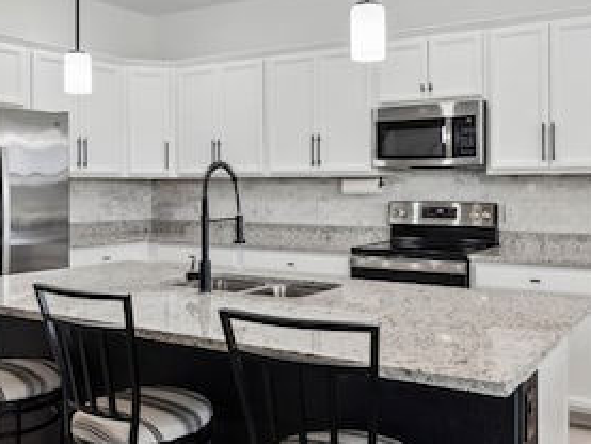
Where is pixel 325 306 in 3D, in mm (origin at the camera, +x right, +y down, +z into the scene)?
(105, 282, 2335)

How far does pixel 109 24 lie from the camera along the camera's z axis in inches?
229

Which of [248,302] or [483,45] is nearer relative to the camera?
[248,302]

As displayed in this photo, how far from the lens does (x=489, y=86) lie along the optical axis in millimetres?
4103

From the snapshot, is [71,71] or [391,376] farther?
[71,71]

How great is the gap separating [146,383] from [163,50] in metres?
4.32

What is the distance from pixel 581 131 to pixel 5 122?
3.46m

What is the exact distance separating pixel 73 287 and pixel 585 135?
287 centimetres

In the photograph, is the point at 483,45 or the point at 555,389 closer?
the point at 555,389

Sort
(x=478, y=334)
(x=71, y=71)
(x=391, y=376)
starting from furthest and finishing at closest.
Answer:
(x=71, y=71) > (x=478, y=334) > (x=391, y=376)

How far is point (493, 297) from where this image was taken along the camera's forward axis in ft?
8.08

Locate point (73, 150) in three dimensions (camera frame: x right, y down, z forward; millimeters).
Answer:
(-1649, -546, 5115)

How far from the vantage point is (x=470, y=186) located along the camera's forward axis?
4524 mm

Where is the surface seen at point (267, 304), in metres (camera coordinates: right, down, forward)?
(-0.09, 0.28, 2.41)

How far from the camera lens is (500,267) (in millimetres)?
3873

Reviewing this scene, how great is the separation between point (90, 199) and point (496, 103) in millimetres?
3378

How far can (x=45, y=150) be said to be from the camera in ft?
14.7

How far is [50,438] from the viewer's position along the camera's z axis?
2.90m

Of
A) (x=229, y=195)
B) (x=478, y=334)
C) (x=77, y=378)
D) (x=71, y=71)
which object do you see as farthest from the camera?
(x=229, y=195)

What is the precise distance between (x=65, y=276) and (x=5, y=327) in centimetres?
32

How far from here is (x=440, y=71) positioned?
4276 mm

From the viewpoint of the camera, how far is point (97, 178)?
17.9 ft

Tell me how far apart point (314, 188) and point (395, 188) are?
73 centimetres
